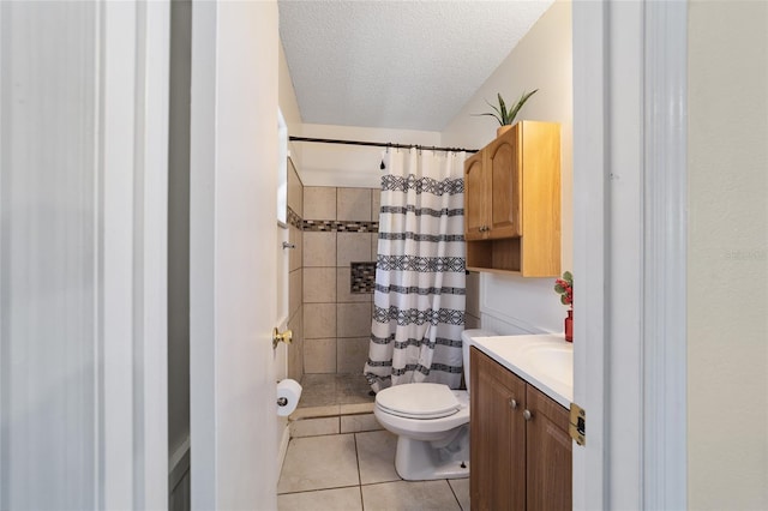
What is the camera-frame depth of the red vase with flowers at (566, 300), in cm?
127.9
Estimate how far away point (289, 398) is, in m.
1.155
